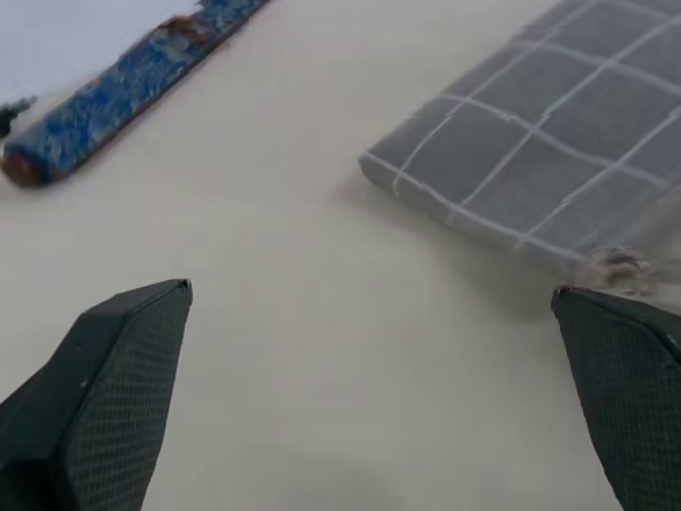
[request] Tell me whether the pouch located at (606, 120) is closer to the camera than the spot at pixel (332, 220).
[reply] yes
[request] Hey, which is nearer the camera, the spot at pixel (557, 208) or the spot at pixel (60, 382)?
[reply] the spot at pixel (60, 382)
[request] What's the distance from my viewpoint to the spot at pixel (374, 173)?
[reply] 23.1 centimeters
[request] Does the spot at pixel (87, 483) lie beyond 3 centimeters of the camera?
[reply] yes
